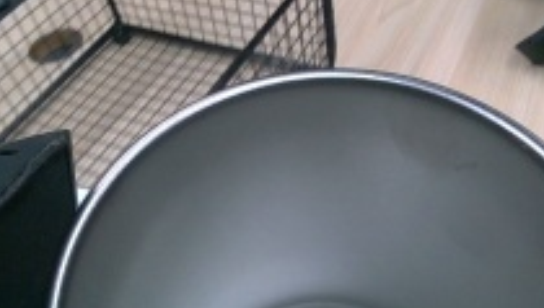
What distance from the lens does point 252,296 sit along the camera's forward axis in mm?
106

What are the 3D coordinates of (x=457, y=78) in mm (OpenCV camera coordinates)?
(131, -53, 392)

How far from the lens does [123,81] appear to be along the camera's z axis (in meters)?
0.439

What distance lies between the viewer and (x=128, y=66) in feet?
1.482

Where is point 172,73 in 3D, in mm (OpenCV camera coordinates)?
(-77, -63, 435)

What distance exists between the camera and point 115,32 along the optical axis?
478 millimetres

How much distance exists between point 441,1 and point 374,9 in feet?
0.182

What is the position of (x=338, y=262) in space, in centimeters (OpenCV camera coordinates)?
(1.2, 2.0, 10.6)

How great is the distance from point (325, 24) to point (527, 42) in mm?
137

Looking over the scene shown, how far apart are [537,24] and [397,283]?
382mm

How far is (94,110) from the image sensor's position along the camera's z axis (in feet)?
1.386

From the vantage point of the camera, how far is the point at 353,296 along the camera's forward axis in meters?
0.109

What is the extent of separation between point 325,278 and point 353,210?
0.015 m

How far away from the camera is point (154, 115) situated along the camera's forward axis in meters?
0.407

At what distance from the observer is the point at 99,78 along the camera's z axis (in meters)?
0.447

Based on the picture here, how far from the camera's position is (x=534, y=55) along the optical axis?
373 mm
